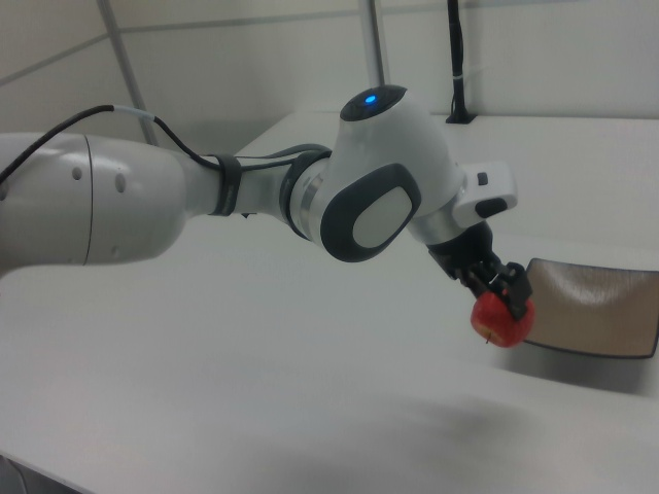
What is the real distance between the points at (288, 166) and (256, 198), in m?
0.049
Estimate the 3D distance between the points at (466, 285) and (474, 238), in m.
0.131
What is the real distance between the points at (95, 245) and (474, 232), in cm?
40.5
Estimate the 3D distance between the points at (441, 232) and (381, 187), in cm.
11.5
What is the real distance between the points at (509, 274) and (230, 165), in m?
0.336
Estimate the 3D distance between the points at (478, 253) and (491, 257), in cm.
2.3
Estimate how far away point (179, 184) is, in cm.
53.4
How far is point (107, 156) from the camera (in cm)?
49.2
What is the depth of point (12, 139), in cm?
47.7
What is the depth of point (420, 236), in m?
0.698
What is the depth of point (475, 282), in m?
0.825
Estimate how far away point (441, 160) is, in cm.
63.8
